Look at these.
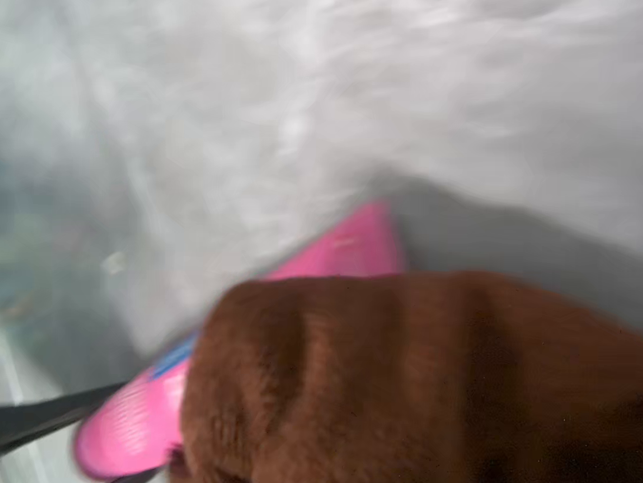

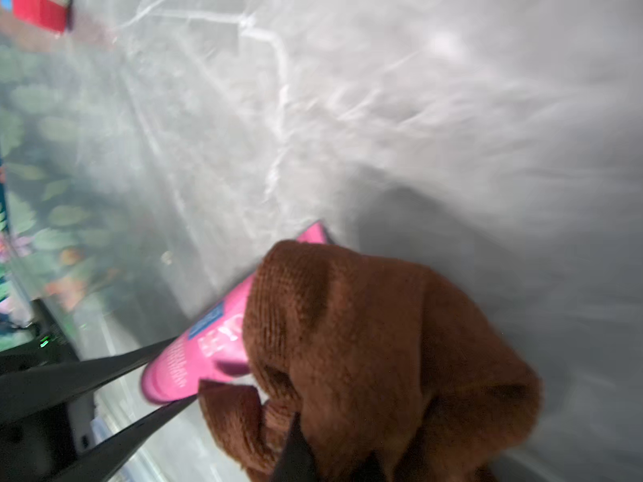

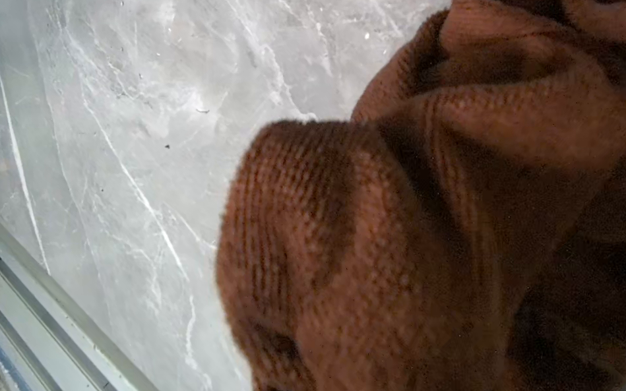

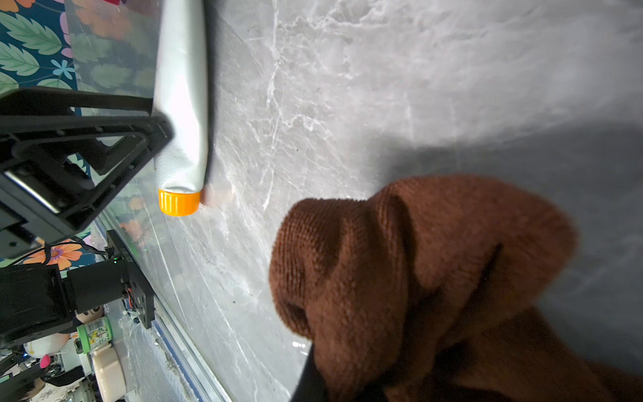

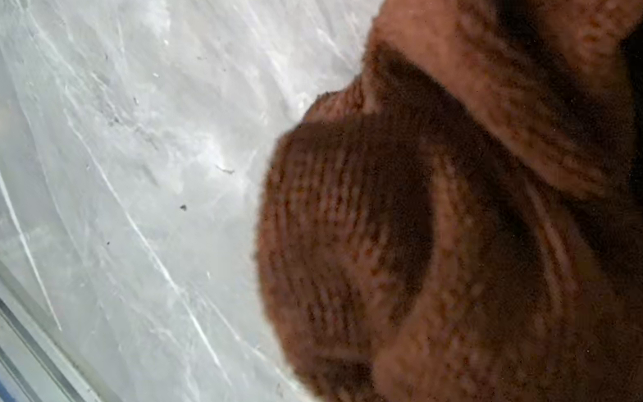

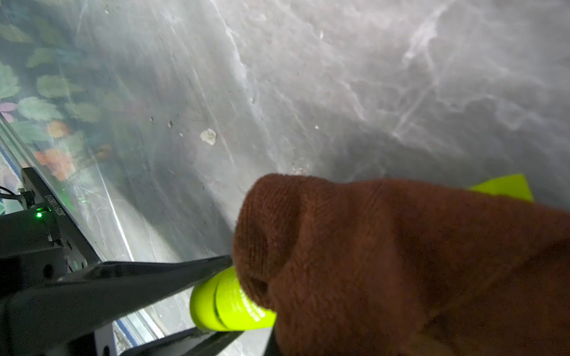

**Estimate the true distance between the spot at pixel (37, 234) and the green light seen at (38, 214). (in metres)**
~0.027 m

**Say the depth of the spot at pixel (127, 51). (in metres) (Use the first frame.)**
~0.155 m

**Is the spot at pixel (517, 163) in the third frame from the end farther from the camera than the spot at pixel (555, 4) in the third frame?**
No

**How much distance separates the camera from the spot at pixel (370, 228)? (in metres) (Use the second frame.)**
~0.098 m

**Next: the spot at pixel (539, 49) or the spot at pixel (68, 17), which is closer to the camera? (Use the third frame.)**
The spot at pixel (539, 49)

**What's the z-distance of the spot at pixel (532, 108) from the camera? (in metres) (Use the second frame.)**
~0.069 m

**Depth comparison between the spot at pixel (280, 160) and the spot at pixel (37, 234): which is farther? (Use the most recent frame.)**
The spot at pixel (37, 234)

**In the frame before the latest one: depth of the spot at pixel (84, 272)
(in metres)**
~0.274 m

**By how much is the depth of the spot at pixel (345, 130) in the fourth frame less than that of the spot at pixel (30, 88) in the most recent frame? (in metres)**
0.183 m

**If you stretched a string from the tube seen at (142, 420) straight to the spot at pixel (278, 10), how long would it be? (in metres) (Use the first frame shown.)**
~0.128 m

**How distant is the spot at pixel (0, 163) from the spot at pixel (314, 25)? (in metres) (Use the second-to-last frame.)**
~0.230 m

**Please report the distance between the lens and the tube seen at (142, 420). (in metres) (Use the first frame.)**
~0.128 m

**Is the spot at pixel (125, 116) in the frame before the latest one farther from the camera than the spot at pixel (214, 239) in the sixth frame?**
Yes

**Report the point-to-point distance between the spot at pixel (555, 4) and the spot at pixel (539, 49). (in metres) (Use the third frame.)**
~0.017 m

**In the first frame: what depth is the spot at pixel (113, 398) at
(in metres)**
~0.141 m

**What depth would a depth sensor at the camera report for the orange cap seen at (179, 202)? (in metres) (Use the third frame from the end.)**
~0.180 m

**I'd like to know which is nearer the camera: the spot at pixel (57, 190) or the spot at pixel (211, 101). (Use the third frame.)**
The spot at pixel (211, 101)

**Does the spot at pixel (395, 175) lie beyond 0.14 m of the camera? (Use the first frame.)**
No

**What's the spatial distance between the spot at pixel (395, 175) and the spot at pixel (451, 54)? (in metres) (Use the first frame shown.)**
~0.026 m

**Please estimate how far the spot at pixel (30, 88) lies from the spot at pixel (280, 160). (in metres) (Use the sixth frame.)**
~0.368 m

